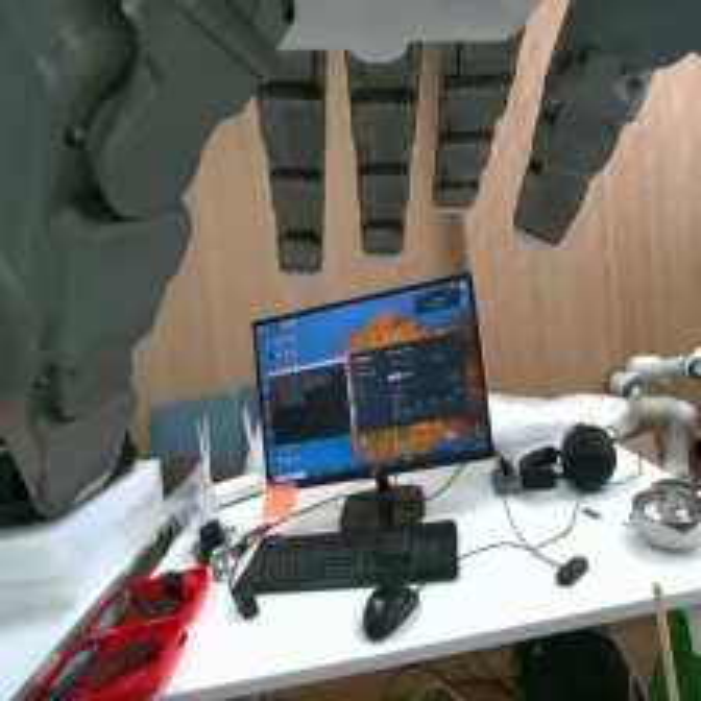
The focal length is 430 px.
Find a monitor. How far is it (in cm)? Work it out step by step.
Pixel: (389, 383)
Endpoints: (261, 402), (482, 376)
Apparent size = sqrt((482 - 261)^2 + (402 - 376)^2) = 223 px
True size: about 53.6 cm
Distance = focal length * true size / apparent size = 430 * 53.6 / 223 = 103.4 cm
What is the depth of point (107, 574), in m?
1.04
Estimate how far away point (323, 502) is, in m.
1.17
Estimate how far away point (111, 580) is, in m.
1.02
